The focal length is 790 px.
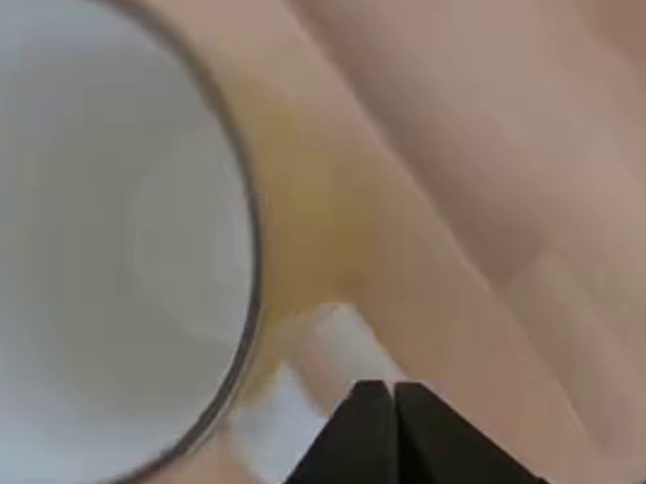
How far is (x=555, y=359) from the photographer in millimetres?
364

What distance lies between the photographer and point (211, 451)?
246mm

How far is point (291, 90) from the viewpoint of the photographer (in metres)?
0.236

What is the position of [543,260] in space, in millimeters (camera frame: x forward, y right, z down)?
(364, 103, 9)

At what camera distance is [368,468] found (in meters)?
0.076

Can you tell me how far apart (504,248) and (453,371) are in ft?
0.500

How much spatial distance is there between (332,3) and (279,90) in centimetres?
16.4

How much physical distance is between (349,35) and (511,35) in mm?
77

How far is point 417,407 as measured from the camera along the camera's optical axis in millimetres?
95

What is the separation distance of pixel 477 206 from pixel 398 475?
304 mm

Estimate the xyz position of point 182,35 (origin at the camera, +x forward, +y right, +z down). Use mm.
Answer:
(244, -43, -63)

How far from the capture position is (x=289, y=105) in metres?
0.236

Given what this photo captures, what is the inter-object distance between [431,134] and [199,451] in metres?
0.196

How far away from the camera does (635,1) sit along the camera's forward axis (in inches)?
13.79

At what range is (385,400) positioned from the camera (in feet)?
0.315

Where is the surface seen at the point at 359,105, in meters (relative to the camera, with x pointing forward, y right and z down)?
(0.232, 0.011, -0.040)

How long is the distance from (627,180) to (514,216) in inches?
2.07

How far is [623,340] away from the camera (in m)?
0.356
